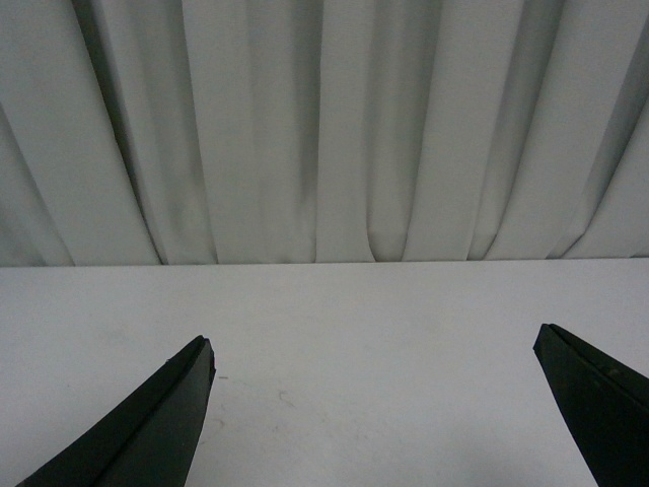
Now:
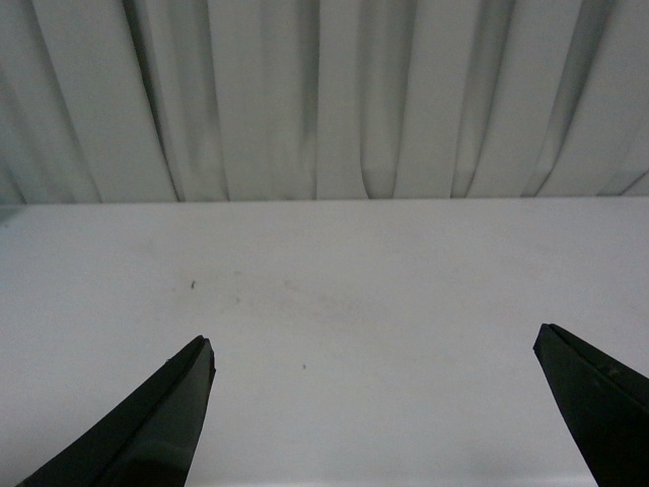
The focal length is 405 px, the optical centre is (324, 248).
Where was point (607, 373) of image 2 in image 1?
on the gripper
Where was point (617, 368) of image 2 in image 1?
on the gripper
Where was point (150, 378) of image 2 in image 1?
on the gripper
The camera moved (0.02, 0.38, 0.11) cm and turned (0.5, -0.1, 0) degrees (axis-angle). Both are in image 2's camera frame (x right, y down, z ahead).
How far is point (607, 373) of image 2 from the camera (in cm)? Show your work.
Match in image 1: it moves with the camera, so can't triangulate
Depth by eye ≈ 7.7 cm
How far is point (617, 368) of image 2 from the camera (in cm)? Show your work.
Match in image 1: it moves with the camera, so can't triangulate
Depth by eye ≈ 7.8 cm
